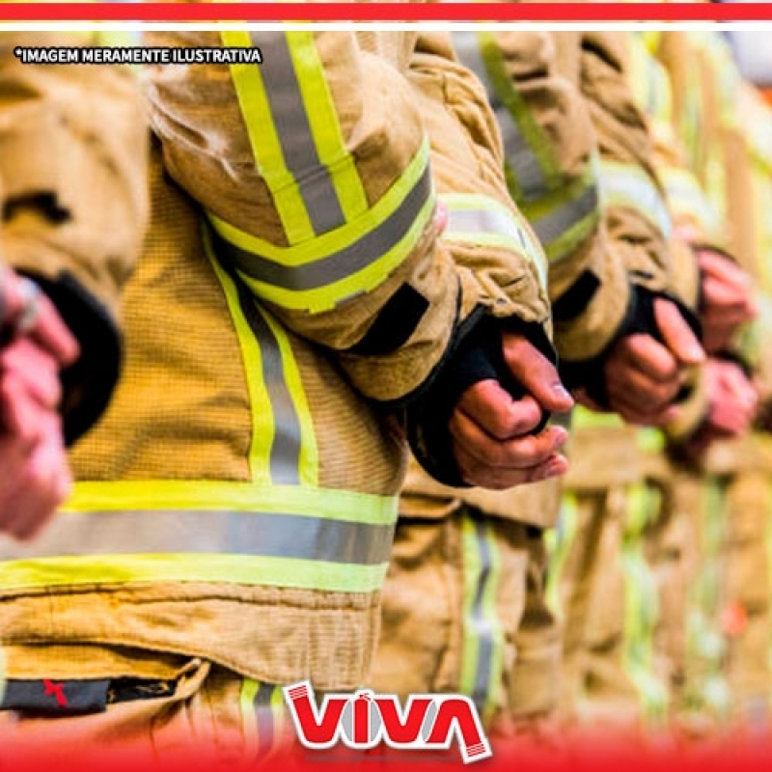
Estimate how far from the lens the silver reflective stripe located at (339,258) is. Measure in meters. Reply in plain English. The distance between the camera and the silver reflective stripe located at (339,258) comes out to 2.85 m.
